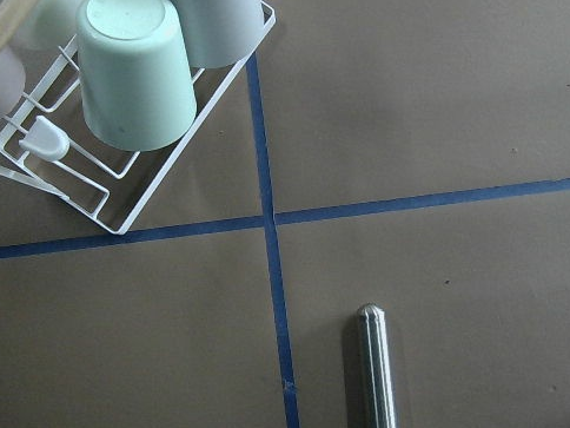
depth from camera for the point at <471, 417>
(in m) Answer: 0.424 metres, roughly.
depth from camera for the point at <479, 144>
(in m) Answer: 0.451 metres, roughly.
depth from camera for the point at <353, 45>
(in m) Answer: 0.465 metres, roughly.
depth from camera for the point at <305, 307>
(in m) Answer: 0.439 metres, roughly.
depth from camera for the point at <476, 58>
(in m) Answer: 0.461 metres, roughly.
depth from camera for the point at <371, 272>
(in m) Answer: 0.441 metres, roughly.
